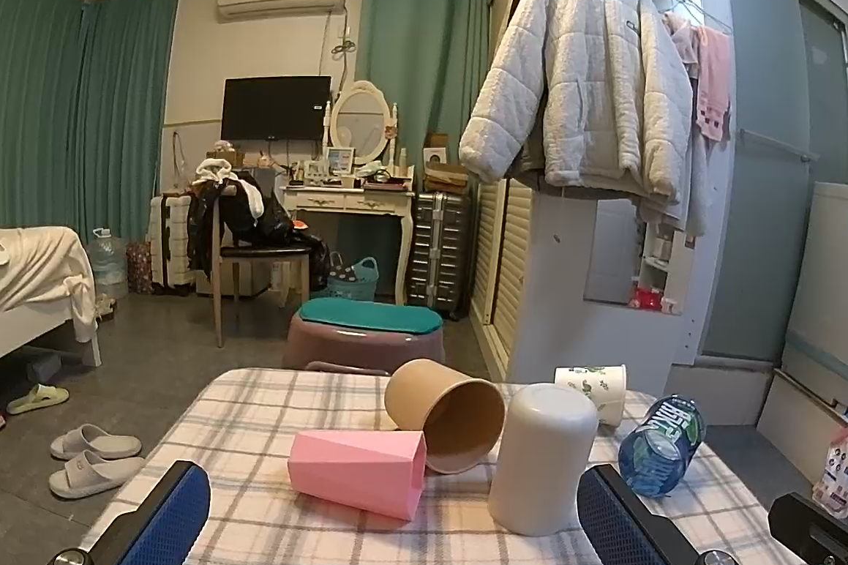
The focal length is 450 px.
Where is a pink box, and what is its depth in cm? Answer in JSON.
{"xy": [362, 470], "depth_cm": 30.7}
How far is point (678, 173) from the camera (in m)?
0.94
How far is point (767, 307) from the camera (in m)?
1.32
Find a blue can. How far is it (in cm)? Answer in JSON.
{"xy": [658, 450], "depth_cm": 33.1}
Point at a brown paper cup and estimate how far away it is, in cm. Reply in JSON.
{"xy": [459, 410], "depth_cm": 43.7}
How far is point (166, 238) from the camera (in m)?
2.57
